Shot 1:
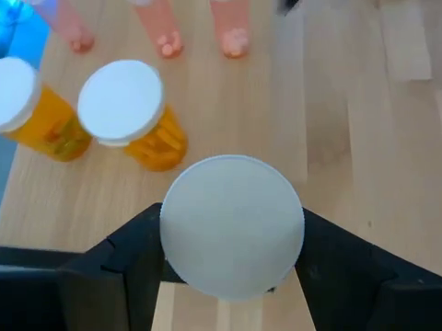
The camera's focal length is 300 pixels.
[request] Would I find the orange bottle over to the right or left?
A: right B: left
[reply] B
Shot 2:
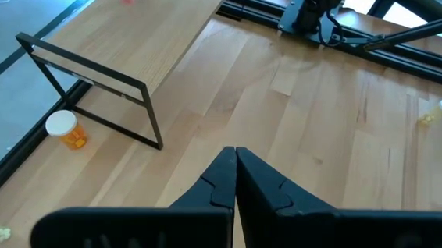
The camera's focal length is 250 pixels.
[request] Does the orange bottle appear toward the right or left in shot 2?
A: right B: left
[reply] B
